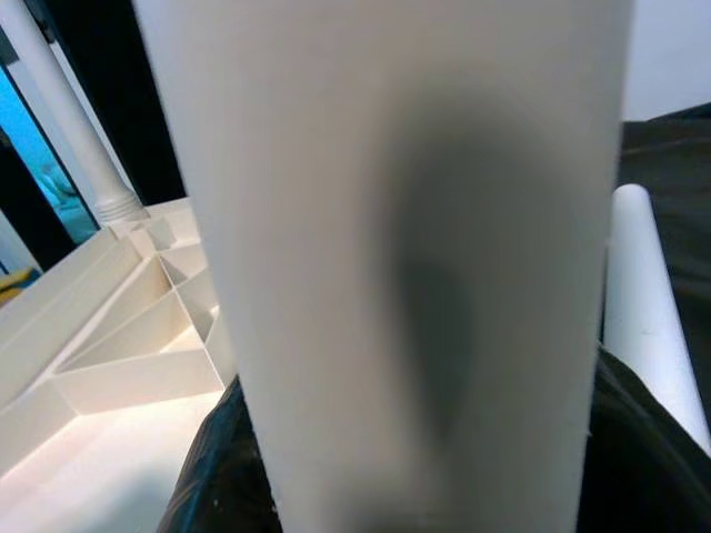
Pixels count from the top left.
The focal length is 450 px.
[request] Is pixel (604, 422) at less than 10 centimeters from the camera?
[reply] yes
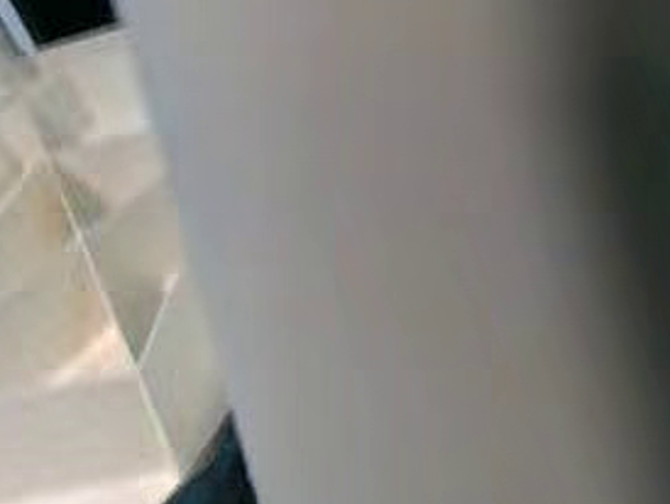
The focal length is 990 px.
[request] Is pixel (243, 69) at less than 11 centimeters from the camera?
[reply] yes
